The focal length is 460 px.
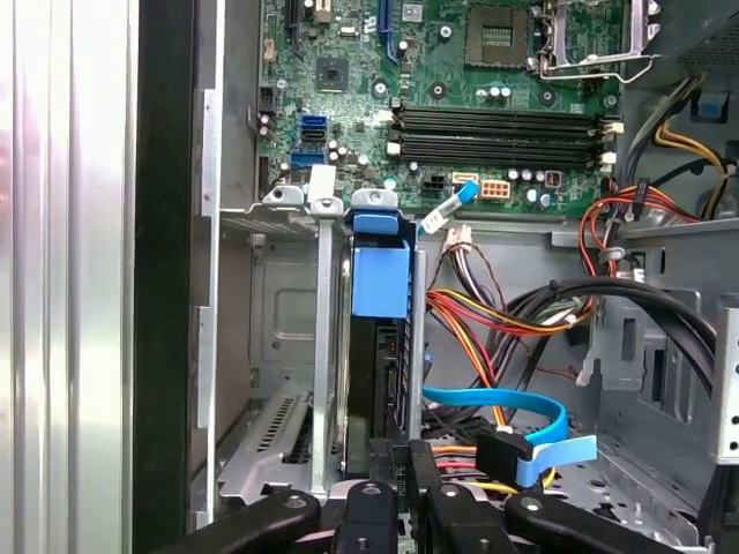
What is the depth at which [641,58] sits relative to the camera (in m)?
0.292

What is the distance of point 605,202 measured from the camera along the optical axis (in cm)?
29.7

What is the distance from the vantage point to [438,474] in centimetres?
12.1

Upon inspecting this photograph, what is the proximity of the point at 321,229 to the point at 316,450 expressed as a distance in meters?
0.088

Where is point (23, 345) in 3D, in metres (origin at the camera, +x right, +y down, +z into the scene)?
(-0.257, 0.047, 0.336)

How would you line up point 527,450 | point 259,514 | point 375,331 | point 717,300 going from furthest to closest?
point 717,300 → point 375,331 → point 527,450 → point 259,514

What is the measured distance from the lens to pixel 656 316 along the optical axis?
239 mm

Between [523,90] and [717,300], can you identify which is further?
[523,90]

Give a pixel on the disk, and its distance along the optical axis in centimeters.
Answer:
(379, 289), 17.6 centimeters

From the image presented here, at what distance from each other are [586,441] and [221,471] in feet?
0.506

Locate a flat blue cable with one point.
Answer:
(527, 401)

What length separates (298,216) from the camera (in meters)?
0.211

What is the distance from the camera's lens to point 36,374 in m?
0.337

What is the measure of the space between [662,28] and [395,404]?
29.1 centimetres

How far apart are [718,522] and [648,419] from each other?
10.3cm

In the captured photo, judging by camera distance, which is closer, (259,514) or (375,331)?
(259,514)

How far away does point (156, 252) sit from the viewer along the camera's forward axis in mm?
157

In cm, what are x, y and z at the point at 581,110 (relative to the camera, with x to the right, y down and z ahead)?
(14.8, -12.1, 31.7)

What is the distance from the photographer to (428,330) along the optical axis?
336 millimetres
